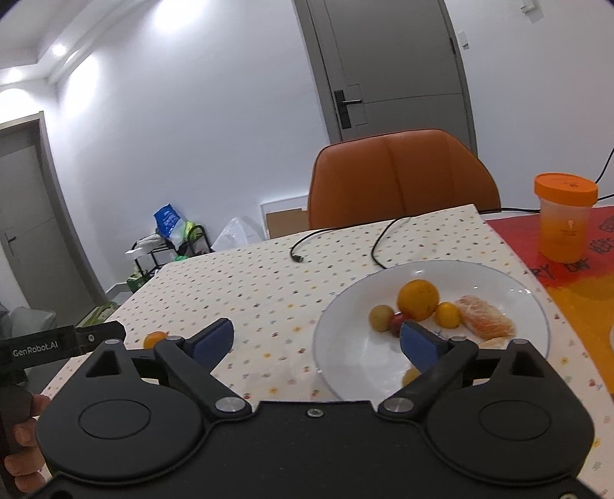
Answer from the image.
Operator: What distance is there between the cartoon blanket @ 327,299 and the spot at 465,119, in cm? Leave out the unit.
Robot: Not in the image.
Operator: Where along the depth axis is the spot at 109,289, counting from the camera, in cm? Leave out the unit.
Robot: 233.4
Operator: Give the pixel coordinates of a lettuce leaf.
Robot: Not in frame.
Operator: Locate a yellow-green fruit and estimate the distance from the camera (cm).
Robot: 381,318, 26.7 cm
Operator: For the log: distance between the spot at 195,230 and the spot at 392,189, in cm? Leave out the unit.
Robot: 159.4
Operator: Where in the image do you see the white plate, and how far from the camera (in cm)?
Robot: 345,357, 24.1 cm
Operator: Measure how far the small yellow fruit @ 447,315 and the spot at 454,289 are from each other. Report lengths in cm. Leave out the unit.
Robot: 4.5
